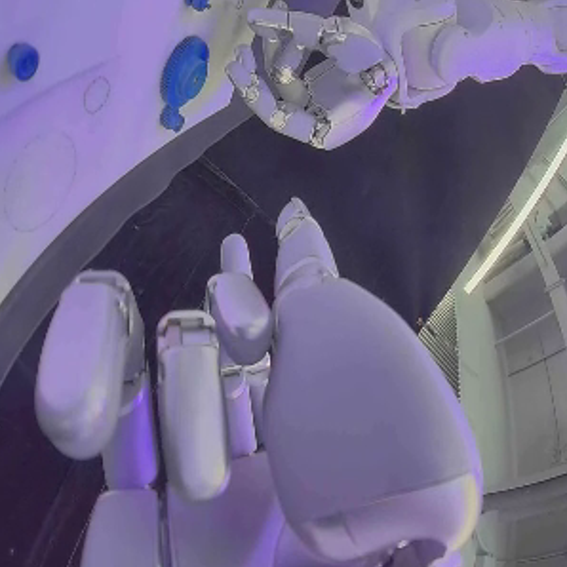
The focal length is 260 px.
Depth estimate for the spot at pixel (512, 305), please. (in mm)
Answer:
about 2224 mm
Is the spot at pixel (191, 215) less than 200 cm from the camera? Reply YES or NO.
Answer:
YES
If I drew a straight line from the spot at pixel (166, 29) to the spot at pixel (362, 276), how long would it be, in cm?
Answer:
about 109.2 cm
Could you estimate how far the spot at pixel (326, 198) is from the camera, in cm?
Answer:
about 102.1 cm
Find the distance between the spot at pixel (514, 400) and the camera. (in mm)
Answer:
about 1802 mm
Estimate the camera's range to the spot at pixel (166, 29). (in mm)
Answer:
about 163 mm
